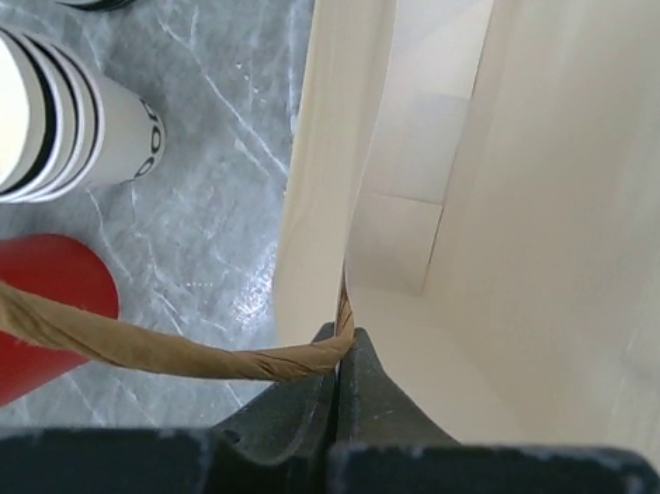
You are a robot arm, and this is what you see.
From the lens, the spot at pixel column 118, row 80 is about 16 in away.
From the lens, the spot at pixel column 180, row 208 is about 16 in away.
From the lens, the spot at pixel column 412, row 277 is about 14 in away.
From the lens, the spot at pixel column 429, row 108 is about 13 in away.
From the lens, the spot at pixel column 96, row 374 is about 17 in away.
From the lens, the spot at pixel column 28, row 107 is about 10 in away.
